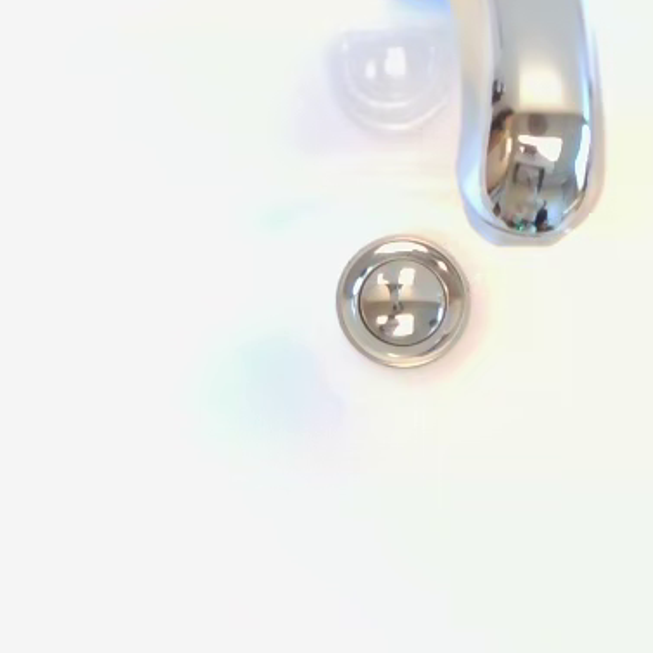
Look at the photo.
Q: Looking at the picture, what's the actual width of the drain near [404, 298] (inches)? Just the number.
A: 2.3
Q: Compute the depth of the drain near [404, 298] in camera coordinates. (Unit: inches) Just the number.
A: 18.7
